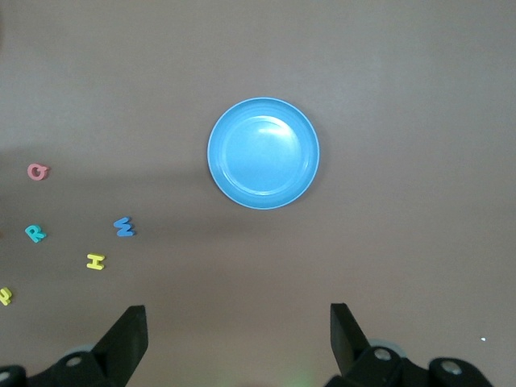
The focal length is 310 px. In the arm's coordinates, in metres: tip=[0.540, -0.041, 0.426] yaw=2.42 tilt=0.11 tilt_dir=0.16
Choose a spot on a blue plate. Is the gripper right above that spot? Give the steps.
Blue plate: at (263, 153)
Going straight down, the gripper lands at: (266, 181)
Offset right in the image ≈ -0.006 m
Offset up in the image ≈ 0.052 m
Image right, in the arm's axes = (cos(yaw), sin(yaw)) = (cos(2.42), sin(2.42)) = (-0.751, 0.661)
Image up, in the arm's axes = (-sin(yaw), cos(yaw)) = (-0.661, -0.751)
Move = offset right × image right + offset up × image up = -0.006 × (-0.751, 0.661) + 0.052 × (-0.661, -0.751) = (-0.030, -0.043) m
New position = tip + move = (0.540, -0.041) + (-0.030, -0.043) = (0.510, -0.084) m
Length of the move = √((-0.030)² + (-0.043)²) = 0.052 m
Lined up (within 0.02 m)? 0.052 ≥ 0.02, so no
